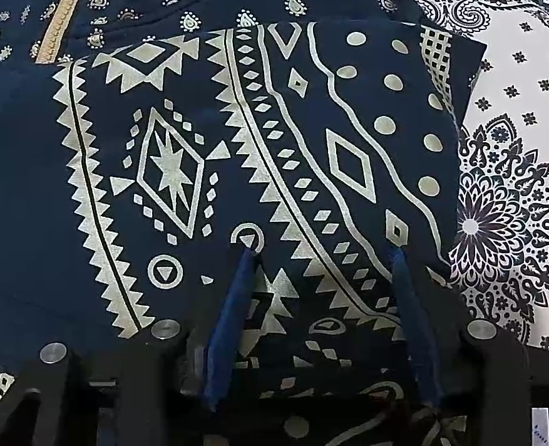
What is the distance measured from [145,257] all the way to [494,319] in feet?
0.420

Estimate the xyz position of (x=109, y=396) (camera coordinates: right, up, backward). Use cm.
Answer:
(-3.7, -3.9, -7.3)

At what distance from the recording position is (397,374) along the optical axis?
109 millimetres

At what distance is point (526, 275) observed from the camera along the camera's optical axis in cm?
13.0

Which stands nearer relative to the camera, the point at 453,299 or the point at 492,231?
the point at 453,299

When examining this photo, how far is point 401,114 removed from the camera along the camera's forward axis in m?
0.130

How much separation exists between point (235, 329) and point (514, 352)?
0.063m

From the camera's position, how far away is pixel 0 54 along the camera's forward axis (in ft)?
0.534

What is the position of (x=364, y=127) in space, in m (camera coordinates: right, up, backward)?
(0.031, 0.033, -0.129)

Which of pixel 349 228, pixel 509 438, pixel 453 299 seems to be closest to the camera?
pixel 509 438

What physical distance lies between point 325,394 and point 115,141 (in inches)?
4.30

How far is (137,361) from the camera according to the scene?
73mm

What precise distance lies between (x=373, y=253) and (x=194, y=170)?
65mm

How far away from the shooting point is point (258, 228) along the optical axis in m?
0.122

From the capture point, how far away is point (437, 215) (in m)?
0.122

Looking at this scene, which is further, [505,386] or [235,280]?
[235,280]

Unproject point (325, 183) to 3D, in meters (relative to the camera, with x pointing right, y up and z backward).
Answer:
(0.016, 0.013, -0.124)

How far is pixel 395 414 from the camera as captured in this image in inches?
4.35

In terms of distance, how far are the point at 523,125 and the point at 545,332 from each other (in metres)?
0.092

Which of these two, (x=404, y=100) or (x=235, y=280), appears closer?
(x=235, y=280)

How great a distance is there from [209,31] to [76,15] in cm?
7.7

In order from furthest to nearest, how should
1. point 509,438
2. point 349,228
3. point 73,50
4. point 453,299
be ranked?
point 73,50
point 349,228
point 453,299
point 509,438

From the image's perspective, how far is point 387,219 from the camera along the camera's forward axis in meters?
0.120
